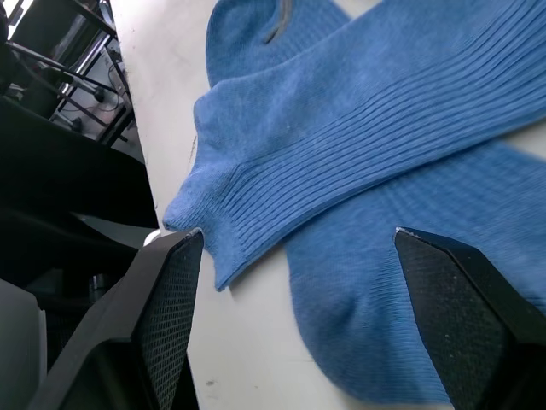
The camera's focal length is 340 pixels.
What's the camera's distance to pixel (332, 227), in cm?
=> The depth is 12.7 cm.
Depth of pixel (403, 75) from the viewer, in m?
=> Somewhere near 0.125 m.
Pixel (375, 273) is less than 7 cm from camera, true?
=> No.
